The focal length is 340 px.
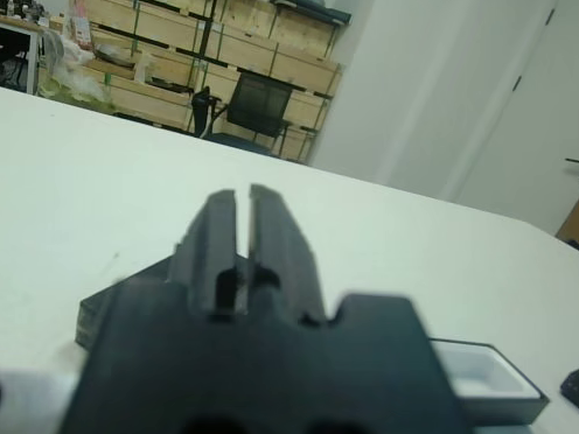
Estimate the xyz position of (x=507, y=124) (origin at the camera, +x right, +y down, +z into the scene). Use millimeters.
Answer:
(1688, -726, 2972)

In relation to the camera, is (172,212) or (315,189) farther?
(315,189)

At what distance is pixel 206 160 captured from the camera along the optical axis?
0.541m

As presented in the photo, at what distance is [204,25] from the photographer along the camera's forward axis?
2.826m

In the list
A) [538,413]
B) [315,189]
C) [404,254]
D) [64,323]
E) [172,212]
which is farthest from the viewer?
[315,189]

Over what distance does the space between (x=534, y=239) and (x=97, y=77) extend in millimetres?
2746

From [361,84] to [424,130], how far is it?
2.198 ft

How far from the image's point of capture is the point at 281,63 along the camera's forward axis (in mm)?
2904

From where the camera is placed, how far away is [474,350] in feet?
0.824

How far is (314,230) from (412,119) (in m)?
2.956

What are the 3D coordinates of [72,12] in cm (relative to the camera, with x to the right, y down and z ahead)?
(-173.6, -166.0, 258.1)

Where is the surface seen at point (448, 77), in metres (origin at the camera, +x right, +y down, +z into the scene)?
(1.263, -1.120, 2.993)

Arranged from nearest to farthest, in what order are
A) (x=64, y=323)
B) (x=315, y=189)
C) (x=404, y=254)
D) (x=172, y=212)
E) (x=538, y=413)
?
1. (x=64, y=323)
2. (x=538, y=413)
3. (x=172, y=212)
4. (x=404, y=254)
5. (x=315, y=189)

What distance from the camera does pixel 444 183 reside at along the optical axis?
3278 mm

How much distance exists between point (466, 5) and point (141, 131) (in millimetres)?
3107

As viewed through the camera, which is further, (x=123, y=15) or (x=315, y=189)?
(x=123, y=15)

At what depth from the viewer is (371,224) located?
20.21 inches

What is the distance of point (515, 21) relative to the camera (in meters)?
2.900

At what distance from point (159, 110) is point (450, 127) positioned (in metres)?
2.404

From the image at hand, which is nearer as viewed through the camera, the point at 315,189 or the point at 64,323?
the point at 64,323

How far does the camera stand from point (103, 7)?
268.7 centimetres

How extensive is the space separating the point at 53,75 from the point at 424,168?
3.080 meters

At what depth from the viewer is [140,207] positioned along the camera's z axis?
1.053ft
